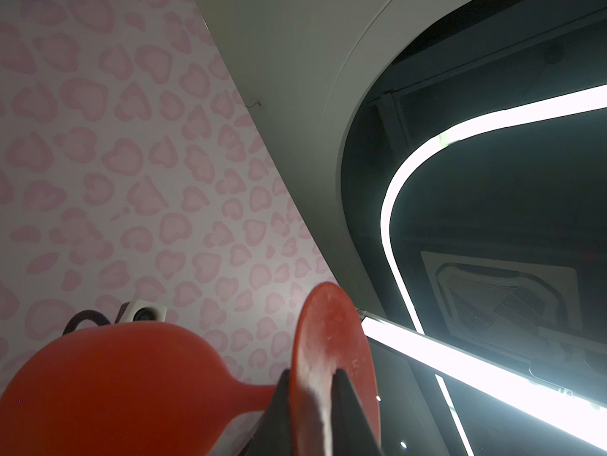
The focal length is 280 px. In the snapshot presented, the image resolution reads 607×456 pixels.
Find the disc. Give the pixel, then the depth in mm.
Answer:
(311,374), 85 mm

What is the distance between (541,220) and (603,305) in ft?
1.82

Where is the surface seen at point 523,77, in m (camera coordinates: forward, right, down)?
(1.590, 1.277, -0.818)

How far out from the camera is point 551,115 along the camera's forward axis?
117.8cm

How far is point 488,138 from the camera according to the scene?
5.566ft

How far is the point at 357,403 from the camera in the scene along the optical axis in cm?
7.6

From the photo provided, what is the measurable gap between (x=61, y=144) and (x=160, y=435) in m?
0.61

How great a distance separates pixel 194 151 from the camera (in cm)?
68.2

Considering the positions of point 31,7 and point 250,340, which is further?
point 250,340

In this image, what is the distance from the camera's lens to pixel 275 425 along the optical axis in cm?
7.0

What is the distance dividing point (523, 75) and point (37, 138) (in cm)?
215.5

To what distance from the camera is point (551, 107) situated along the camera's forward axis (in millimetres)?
1158

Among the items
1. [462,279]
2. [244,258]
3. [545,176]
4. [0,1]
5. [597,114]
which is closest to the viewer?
[0,1]

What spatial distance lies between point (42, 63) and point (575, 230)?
2.34m

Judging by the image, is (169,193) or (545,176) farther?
(545,176)

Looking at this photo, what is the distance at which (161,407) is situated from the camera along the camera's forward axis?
133 mm

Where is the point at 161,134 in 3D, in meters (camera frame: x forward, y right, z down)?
(0.638, -0.314, -0.195)

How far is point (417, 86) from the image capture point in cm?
194.8
